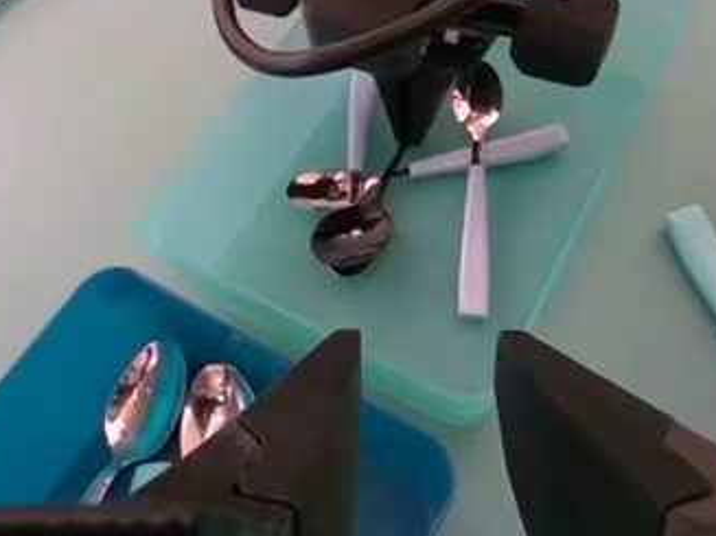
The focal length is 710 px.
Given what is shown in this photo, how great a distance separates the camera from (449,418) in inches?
12.92

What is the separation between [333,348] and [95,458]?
286 mm

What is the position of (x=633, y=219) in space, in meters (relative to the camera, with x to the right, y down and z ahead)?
(0.142, -0.025, 0.363)

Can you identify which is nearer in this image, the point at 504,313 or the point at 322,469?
the point at 322,469

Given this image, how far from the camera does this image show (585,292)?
348mm

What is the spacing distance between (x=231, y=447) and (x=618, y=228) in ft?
1.08

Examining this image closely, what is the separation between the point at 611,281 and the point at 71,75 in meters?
0.37

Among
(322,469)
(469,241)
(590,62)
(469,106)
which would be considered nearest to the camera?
(322,469)

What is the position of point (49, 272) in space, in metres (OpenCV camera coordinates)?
(-0.175, 0.002, 0.403)

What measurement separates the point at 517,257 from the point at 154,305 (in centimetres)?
18.0

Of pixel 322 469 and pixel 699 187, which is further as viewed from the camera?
pixel 699 187

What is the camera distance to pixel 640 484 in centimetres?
6.2

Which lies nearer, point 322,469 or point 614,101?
point 322,469

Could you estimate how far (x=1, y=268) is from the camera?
0.41m

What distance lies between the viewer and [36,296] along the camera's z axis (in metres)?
0.40

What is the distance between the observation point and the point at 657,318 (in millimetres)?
336

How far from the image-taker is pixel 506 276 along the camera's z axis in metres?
0.36

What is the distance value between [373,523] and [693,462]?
262 millimetres

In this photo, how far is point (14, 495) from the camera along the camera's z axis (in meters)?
0.32

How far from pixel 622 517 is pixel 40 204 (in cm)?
42.7

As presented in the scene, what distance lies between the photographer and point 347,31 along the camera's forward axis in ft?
0.96

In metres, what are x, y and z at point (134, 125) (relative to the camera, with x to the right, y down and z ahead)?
(-0.142, -0.091, 0.449)

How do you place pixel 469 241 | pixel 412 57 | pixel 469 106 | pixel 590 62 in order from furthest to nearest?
pixel 469 106 → pixel 469 241 → pixel 590 62 → pixel 412 57
